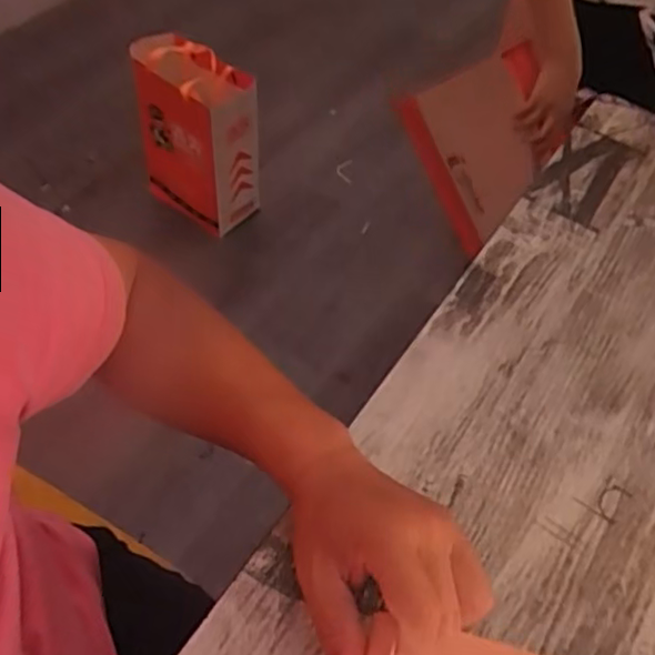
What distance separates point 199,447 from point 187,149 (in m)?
0.63

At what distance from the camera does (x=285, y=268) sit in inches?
66.51

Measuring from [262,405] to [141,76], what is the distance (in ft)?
3.76

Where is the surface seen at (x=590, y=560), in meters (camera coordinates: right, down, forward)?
(0.178, 0.157, 0.472)

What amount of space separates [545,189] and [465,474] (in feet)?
1.08

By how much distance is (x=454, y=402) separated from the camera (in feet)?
1.76

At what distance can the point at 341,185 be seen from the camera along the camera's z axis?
5.737 feet

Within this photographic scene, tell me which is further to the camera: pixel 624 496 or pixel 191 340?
pixel 624 496

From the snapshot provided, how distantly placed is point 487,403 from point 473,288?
0.384ft

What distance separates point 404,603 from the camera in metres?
0.34

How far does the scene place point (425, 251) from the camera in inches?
61.68

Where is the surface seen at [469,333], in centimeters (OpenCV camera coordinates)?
(11.8, 0.5, 58.2)

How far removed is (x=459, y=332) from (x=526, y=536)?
176 millimetres

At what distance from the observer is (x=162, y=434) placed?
1256 mm

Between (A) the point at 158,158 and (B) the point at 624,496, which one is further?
(A) the point at 158,158

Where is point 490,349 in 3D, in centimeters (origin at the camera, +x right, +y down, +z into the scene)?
(13.4, 1.8, 57.3)

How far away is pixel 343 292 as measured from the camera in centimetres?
159.5

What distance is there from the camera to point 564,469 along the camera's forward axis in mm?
513

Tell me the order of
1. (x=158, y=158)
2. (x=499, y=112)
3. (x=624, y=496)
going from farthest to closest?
(x=158, y=158) > (x=499, y=112) > (x=624, y=496)

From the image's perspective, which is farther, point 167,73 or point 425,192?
point 425,192

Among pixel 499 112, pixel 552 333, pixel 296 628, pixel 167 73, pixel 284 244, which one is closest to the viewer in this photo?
pixel 296 628

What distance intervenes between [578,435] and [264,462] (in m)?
0.25

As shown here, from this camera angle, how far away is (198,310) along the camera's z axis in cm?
47.7
